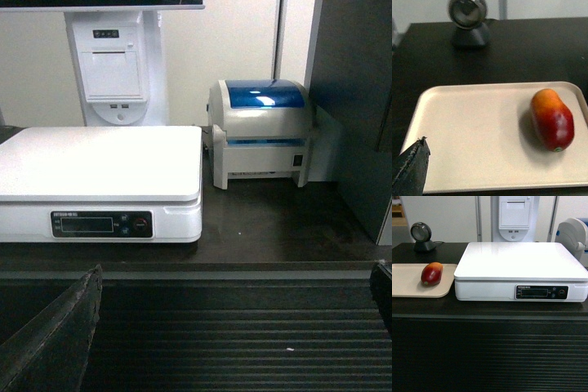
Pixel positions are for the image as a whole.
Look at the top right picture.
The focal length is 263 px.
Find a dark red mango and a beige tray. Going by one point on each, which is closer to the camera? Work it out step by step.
Dark red mango: pixel (551, 119), depth ≈ 37.6 cm
Beige tray: pixel (478, 140), depth ≈ 41.6 cm
Compare the depths: 37.6 < 41.6
Answer: dark red mango
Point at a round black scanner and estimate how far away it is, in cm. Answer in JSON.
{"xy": [468, 17], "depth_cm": 60.4}
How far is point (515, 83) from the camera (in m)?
0.512
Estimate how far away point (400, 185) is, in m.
0.078
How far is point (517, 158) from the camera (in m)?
0.387
